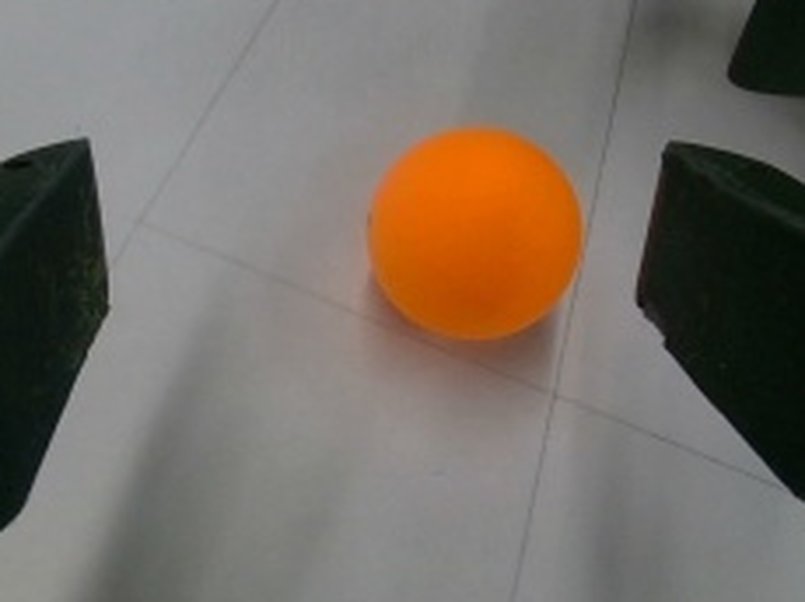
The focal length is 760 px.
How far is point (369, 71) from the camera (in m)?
0.19
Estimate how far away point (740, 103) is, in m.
0.21
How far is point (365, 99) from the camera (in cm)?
18.9
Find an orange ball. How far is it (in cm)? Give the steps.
Location: (477, 215)
Edge pixels: (369, 232), (579, 232)
Span in the image = 579 − 369 = 210 px
Physical span ≈ 3.7 cm
Distance from the camera = focal length × physical span / span in the image = 760 × 3.7 / 210 = 13.4 cm
